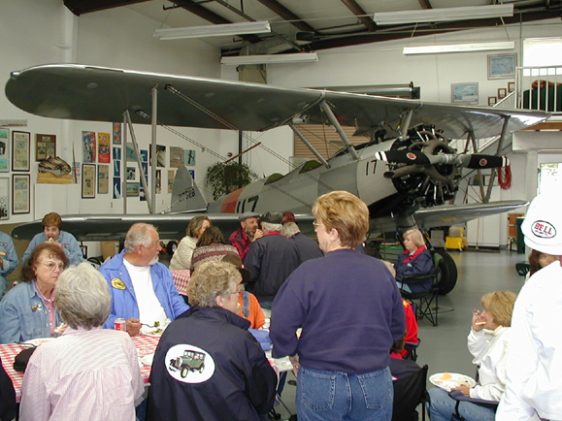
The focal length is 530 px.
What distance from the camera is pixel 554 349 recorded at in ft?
4.67

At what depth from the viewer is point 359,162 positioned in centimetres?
667

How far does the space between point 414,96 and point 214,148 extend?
19.0ft

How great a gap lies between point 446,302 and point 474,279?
216cm

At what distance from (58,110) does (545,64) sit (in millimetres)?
12057

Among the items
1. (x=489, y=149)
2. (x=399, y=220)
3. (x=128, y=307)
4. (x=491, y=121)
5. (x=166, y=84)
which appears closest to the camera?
(x=128, y=307)

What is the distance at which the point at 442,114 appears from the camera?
8.01 meters

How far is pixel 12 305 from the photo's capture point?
9.20 feet

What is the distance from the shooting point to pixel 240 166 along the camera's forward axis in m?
14.6

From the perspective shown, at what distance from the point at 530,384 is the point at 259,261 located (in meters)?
3.05

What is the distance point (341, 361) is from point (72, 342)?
0.95 metres

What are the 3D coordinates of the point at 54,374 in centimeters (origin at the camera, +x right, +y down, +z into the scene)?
(-76, 55, 177)

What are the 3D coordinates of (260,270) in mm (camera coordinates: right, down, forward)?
(-169, 494, 4402)

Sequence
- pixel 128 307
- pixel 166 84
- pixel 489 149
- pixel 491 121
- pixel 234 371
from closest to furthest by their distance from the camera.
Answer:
pixel 234 371 < pixel 128 307 < pixel 166 84 < pixel 491 121 < pixel 489 149

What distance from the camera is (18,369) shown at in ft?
6.97

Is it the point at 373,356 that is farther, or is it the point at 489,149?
the point at 489,149

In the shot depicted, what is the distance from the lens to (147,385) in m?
2.23

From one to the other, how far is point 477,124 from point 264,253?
568 cm

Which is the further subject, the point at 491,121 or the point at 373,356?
the point at 491,121

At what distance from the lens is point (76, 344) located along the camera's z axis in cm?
182

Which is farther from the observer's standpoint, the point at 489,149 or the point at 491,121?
the point at 489,149

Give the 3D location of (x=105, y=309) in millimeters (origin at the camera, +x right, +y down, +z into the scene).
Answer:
(-642, 364, 1932)

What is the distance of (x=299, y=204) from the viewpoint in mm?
7542
